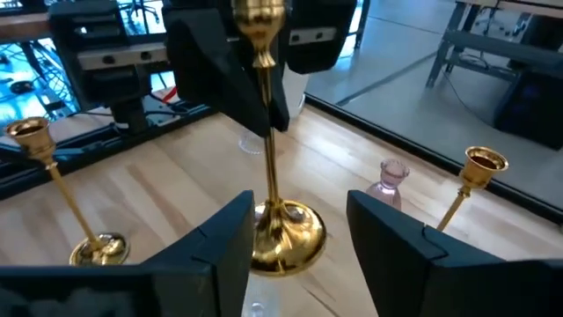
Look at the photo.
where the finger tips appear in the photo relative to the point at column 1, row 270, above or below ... above
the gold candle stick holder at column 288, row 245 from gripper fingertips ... 4.3 cm
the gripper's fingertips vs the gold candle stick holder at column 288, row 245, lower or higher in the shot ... higher
